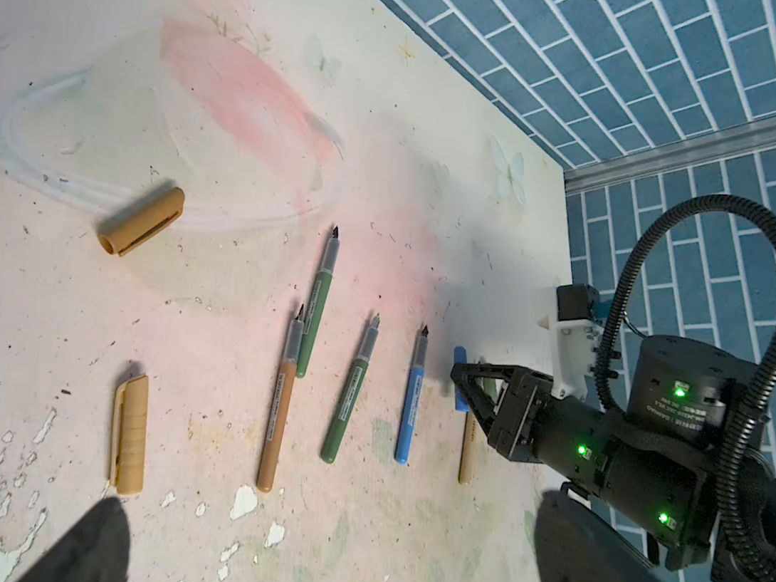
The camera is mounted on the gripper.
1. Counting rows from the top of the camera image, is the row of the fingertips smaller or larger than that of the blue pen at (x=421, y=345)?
larger
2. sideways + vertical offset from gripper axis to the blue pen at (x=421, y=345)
right by 3.4 inches, then down by 8.4 inches
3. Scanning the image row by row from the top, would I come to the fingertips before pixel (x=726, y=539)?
yes
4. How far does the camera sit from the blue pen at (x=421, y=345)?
about 18.1 inches
